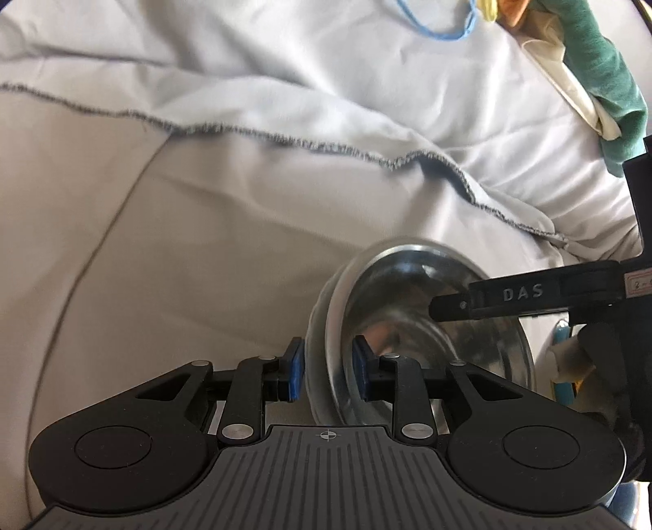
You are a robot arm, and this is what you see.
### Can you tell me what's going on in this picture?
A black two-fingered gripper is positioned at shiny metal bowls resting on a pale, wrinkled sheet, with a green cloth and a few other items near the right edge.

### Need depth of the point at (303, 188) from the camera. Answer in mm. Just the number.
289

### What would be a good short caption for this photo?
A black gripper reaches for metal bowls on a rumpled pale sheet.

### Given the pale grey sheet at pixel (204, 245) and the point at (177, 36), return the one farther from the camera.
point at (177, 36)

